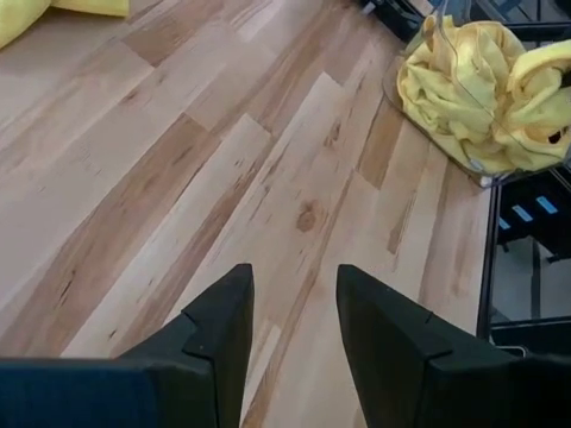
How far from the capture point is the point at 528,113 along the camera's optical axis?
0.485 meters

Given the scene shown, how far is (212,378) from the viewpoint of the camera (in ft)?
0.178

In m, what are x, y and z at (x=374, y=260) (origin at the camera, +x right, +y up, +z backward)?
(0.092, -0.050, -0.411)

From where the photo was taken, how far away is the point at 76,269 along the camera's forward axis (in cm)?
25.4

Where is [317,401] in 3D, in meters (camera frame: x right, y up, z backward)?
(0.025, -0.154, -0.316)

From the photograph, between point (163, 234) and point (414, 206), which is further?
point (414, 206)

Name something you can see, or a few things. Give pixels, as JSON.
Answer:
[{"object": "clear basket", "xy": [482, 178]}]

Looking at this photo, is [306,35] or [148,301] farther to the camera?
[306,35]

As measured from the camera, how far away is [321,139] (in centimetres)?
43.6

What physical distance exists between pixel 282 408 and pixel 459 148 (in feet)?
1.426

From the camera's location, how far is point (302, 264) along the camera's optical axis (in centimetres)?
35.9

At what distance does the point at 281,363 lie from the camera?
311 millimetres

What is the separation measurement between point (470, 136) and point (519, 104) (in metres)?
0.069

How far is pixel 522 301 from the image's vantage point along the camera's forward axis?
2.282 meters

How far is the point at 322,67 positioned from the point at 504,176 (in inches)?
13.13

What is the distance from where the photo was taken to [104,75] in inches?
12.49

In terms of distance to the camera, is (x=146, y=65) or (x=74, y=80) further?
(x=146, y=65)

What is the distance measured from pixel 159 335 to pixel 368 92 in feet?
1.670
